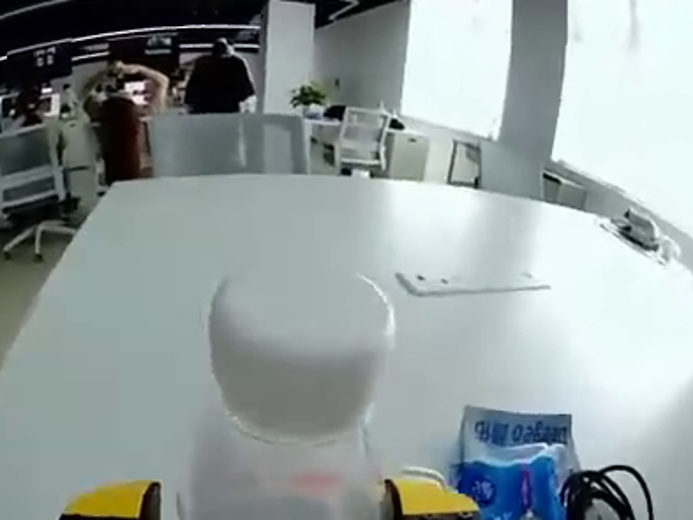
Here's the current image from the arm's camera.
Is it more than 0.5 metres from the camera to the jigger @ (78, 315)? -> Not in view.
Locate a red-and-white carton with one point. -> Not in the image.
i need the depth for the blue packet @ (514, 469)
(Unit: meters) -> 0.19
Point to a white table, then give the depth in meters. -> (226, 254), 0.46 metres
